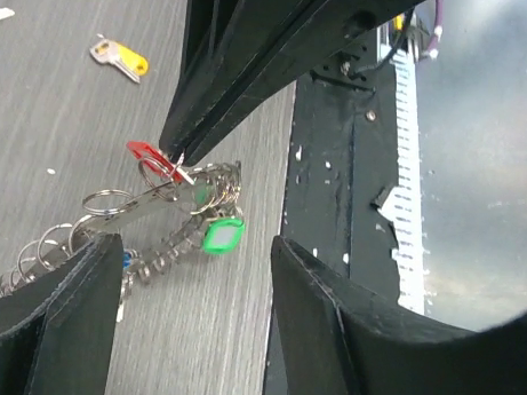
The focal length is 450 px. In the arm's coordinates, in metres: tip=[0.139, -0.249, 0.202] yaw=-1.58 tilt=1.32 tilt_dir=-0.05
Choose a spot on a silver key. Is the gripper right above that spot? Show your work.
Silver key: at (104, 53)
Spot straight below the gripper: (153, 324)
Error right in the picture ≈ -0.055 m
Error up in the picture ≈ 0.232 m
Picture right, in the arm's axes = (cos(yaw), sin(yaw)) = (cos(-1.58), sin(-1.58)) = (-0.009, -1.000)
Picture up, in the arm's axes = (-sin(yaw), cos(yaw)) = (1.000, -0.009)
Move = error right · picture right + error up · picture up = -0.055 · (-0.009, -1.000) + 0.232 · (1.000, -0.009) = (0.232, 0.053) m
New position = tip + move = (0.139, -0.249) + (0.232, 0.053) = (0.371, -0.196) m
Distance to move = √(0.232² + 0.053²) = 0.238 m
Lined up (within 0.02 m)? 0.238 ≥ 0.02, so no
